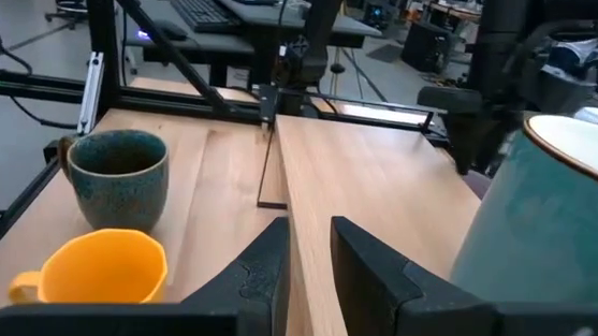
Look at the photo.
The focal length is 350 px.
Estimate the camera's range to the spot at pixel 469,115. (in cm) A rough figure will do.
39 centimeters.
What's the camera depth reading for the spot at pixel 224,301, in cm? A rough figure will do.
6 centimeters.
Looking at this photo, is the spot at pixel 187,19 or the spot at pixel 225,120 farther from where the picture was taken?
The spot at pixel 187,19.
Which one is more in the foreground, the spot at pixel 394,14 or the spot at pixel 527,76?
The spot at pixel 527,76.
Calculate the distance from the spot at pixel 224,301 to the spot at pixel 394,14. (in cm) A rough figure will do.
646 centimeters.
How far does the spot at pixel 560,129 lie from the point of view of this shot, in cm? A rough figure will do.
20 centimeters.
